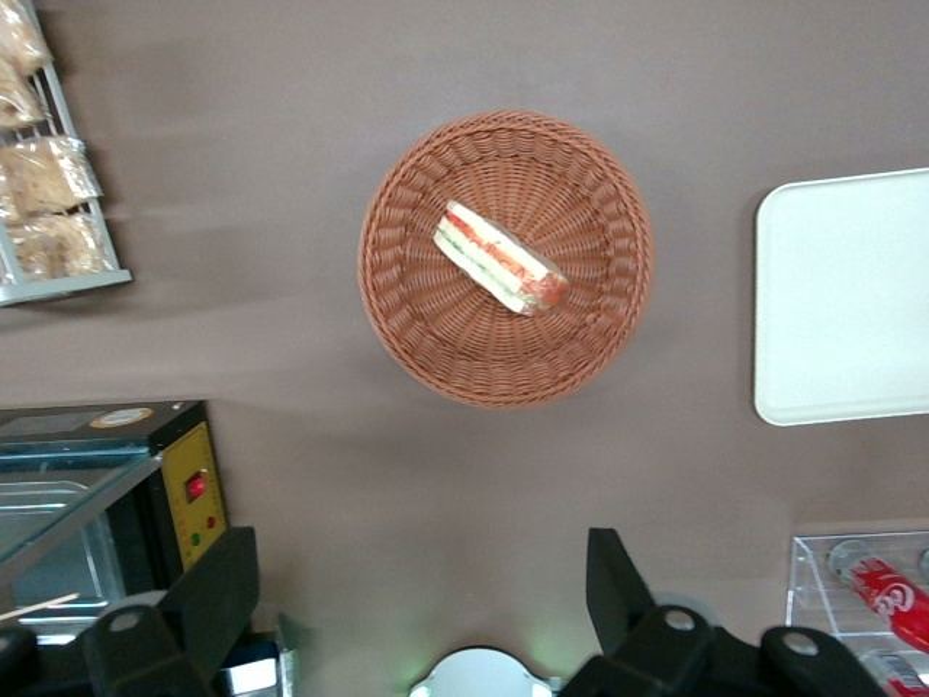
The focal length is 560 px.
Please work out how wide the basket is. I'd say 29.2 cm.
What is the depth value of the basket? 57.5 cm.
